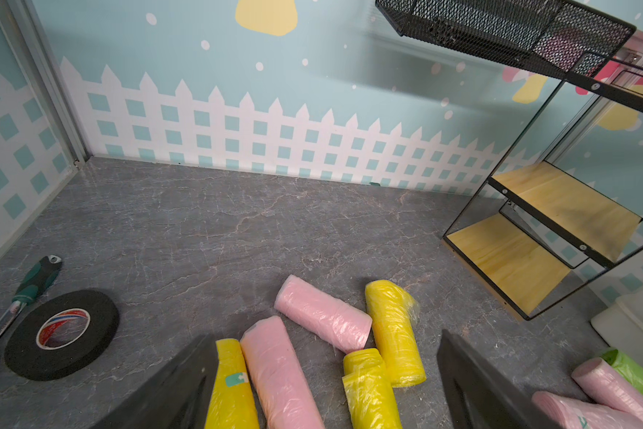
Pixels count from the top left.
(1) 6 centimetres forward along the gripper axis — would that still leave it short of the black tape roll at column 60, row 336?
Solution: Yes
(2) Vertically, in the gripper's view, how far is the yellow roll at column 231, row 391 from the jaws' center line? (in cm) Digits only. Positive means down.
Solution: 17.8
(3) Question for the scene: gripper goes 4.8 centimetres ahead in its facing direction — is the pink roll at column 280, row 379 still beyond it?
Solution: Yes
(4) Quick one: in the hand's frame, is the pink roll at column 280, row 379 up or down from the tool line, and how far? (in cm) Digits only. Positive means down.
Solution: 18.3
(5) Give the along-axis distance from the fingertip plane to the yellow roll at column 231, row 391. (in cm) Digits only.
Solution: 8.4
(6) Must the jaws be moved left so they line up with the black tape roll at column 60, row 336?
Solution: Yes
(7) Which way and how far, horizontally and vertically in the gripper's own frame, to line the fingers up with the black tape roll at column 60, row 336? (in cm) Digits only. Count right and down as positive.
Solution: [-29.8, 15.4]
